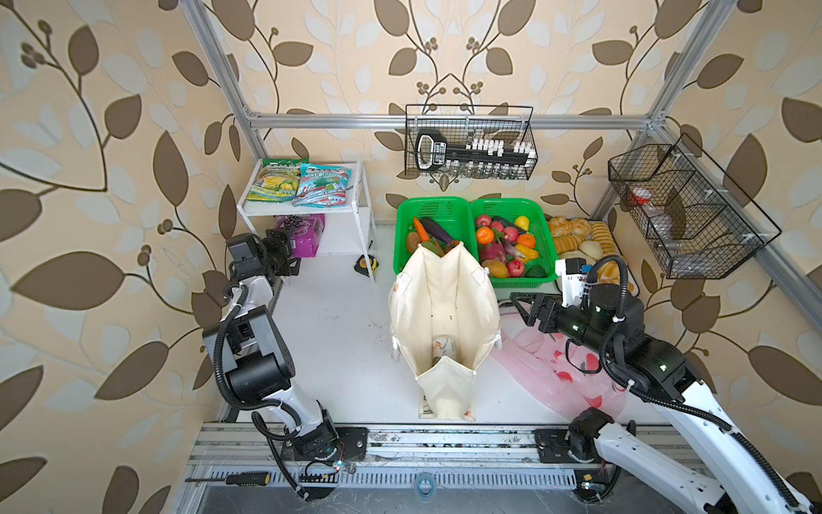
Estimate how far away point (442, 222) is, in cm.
120.1
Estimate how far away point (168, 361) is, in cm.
67.1
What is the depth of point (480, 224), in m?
1.161
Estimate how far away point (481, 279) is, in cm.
73.1
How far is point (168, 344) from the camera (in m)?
0.676
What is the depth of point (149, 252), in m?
0.629
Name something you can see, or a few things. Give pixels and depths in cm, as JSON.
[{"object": "purple eggplant", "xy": [432, 226], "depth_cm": 116.0}]
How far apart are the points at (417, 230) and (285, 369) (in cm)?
73.8
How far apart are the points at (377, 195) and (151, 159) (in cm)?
65.8
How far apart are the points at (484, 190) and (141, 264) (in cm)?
97.4
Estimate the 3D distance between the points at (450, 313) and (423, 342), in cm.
13.3
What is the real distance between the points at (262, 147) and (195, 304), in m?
0.526
